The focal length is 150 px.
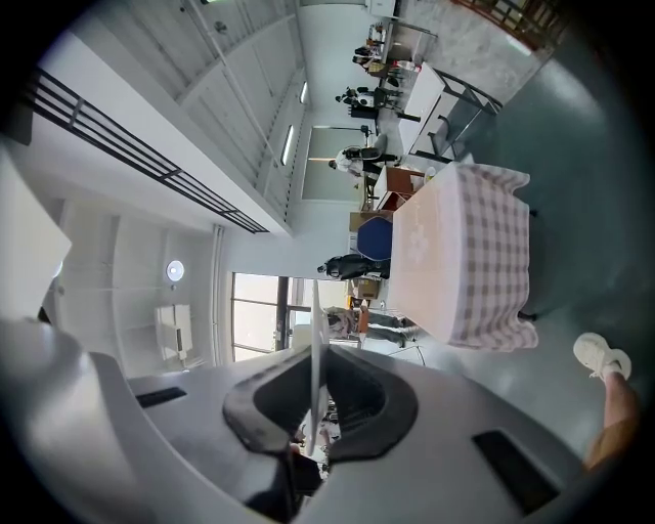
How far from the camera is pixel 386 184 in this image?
5.677 ft

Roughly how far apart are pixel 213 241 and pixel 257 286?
1912 mm

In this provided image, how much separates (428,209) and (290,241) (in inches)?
159.90

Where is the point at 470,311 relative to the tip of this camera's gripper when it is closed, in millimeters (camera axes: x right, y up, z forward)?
(432, -86, 250)

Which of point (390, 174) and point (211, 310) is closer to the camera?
point (390, 174)

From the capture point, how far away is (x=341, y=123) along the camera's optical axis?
4499 millimetres

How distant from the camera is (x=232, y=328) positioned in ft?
14.574

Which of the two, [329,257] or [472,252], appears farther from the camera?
[329,257]

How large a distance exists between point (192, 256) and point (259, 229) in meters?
2.430

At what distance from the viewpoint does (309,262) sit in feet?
13.985

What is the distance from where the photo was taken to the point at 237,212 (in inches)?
112.22

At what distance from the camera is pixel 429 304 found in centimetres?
50.7

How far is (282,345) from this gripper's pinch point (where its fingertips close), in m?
5.034

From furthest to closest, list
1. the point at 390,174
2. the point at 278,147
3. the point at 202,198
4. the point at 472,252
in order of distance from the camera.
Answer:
the point at 278,147 > the point at 202,198 > the point at 390,174 > the point at 472,252

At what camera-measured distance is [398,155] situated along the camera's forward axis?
9.551 feet

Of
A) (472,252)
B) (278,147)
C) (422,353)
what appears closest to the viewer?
(472,252)

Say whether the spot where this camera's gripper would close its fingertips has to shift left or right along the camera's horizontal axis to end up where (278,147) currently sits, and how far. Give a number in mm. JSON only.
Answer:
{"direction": "left", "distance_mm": 1045}

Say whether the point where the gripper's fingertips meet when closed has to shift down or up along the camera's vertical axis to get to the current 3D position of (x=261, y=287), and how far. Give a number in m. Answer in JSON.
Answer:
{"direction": "down", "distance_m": 0.619}

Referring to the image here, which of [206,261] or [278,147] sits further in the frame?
[206,261]

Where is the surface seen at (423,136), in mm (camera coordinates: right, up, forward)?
(1506, 2051, 1805)

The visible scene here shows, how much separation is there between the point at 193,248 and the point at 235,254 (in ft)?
4.785

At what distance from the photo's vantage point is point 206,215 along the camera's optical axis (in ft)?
10.423

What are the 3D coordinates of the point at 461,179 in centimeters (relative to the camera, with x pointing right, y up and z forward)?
(41.8, 27.1, 36.1)

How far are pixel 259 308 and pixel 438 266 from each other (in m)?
4.947

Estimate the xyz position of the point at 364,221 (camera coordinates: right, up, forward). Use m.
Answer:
(1.007, 1.213, 4.127)

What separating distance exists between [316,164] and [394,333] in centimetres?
518.4

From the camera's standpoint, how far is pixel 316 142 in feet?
15.343
